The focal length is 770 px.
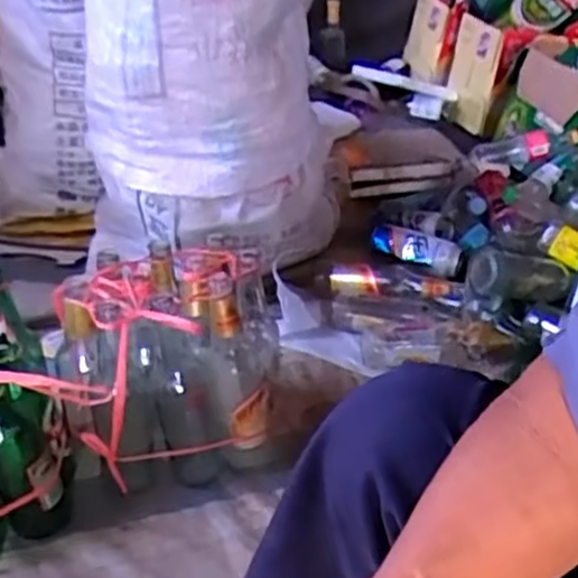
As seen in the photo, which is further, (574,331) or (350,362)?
(350,362)

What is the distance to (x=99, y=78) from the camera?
1.06 metres

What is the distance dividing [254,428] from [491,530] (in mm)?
640

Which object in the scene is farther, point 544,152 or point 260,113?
point 544,152

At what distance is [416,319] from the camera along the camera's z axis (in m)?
1.24

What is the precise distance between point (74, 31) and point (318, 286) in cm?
54.5

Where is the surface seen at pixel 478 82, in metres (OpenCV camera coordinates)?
(0.476, -0.517, 1.920)

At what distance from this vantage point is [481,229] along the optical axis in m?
1.38

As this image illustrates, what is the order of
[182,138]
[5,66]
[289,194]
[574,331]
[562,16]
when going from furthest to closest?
[562,16] → [5,66] → [289,194] → [182,138] → [574,331]

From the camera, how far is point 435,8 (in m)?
2.06

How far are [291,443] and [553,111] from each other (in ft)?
3.87

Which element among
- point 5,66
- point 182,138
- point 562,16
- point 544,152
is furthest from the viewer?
point 562,16

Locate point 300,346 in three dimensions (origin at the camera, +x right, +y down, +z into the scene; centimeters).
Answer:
(1.9, 9.0, 119.9)

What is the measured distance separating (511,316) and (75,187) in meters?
0.79

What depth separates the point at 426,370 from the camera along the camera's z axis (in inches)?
17.25

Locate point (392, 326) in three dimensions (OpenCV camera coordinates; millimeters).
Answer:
(163, 59, 1200)

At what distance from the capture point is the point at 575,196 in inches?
49.23

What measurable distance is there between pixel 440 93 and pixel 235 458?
134.5cm

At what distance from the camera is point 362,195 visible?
1.57 m

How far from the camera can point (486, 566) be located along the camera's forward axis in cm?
31.2

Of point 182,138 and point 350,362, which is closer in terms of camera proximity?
point 182,138

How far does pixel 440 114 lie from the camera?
1.98 metres

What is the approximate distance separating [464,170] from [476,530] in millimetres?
1250
